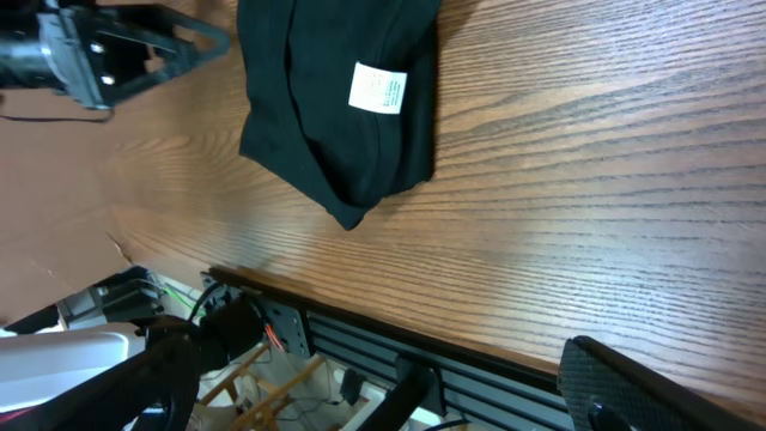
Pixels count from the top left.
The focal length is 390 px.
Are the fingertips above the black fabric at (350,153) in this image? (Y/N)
N
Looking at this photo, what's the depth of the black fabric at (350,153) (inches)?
12.4 inches
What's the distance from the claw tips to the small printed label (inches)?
7.2 inches
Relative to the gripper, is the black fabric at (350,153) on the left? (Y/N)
Y
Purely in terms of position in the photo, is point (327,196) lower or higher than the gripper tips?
higher
